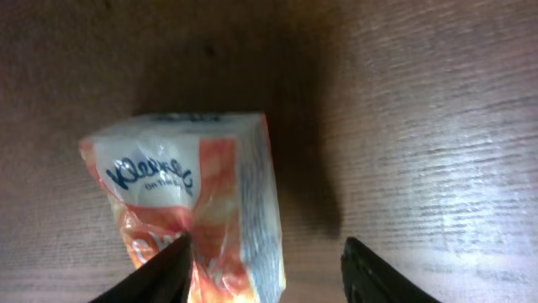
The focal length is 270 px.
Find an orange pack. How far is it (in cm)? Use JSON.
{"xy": [180, 167], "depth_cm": 7.4}
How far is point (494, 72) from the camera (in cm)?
7.2
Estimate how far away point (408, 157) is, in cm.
8.6
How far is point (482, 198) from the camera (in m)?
0.086
